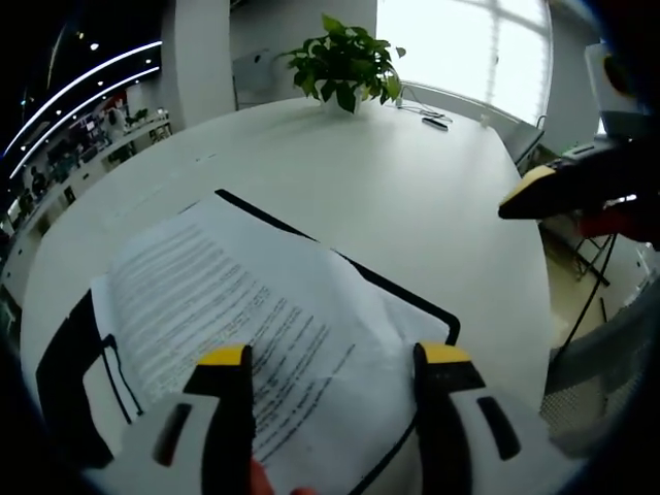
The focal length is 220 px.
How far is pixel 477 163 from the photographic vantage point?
1.315 feet

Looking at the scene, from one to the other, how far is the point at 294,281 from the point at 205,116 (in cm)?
285.0

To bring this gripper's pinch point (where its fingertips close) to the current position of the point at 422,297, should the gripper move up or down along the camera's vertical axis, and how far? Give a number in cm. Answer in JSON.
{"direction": "up", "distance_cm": 2.0}

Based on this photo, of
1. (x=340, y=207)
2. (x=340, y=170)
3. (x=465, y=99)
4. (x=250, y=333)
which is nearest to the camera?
(x=250, y=333)

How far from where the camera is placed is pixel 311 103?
0.87 metres

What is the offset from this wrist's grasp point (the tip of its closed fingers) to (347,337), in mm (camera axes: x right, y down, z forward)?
(5, -4, 8)

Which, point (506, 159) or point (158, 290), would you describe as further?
point (506, 159)

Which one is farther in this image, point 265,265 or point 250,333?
point 265,265

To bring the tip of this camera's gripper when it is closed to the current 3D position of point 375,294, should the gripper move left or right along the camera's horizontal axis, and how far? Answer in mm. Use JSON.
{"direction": "right", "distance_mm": 26}

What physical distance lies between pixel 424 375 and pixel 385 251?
13.1cm

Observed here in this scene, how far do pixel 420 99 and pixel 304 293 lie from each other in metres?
2.26

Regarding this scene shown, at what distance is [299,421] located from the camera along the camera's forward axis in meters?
0.09

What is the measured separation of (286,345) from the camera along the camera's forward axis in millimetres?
121

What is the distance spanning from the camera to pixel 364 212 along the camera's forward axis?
0.23 m

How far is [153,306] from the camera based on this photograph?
13.0 centimetres

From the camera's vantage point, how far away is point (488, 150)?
0.53 meters

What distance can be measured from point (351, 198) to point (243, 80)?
3483 mm

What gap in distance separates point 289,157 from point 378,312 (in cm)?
30.6

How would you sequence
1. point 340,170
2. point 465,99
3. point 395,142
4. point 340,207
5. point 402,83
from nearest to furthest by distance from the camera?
point 340,207, point 340,170, point 395,142, point 465,99, point 402,83

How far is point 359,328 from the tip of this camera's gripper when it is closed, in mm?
20

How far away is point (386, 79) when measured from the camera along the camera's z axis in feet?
1.79

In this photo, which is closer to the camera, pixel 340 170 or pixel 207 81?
pixel 340 170

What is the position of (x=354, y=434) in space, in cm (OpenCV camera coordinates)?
(1.1, 9.8, 8.2)

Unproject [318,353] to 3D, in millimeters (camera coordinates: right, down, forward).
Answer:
(-8, 62, 117)

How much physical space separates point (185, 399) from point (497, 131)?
2.39 meters

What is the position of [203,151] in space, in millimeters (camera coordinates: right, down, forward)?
(-303, -229, 410)

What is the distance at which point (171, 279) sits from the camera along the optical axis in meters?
0.15
